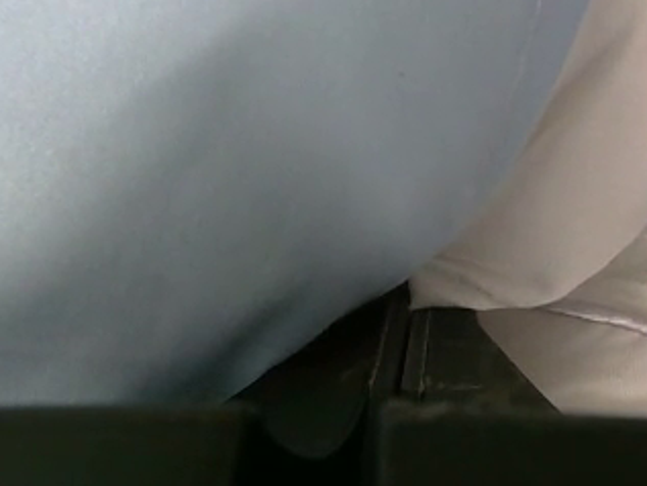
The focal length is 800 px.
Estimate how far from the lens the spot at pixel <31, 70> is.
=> Around 2.6 inches
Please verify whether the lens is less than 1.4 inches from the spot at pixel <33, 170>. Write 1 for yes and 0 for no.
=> 0
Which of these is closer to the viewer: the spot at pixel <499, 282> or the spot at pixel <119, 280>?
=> The spot at pixel <119, 280>
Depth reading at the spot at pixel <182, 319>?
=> Around 3.3 inches
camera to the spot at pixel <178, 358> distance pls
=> Around 3.4 inches
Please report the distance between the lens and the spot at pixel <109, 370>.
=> Around 3.3 inches
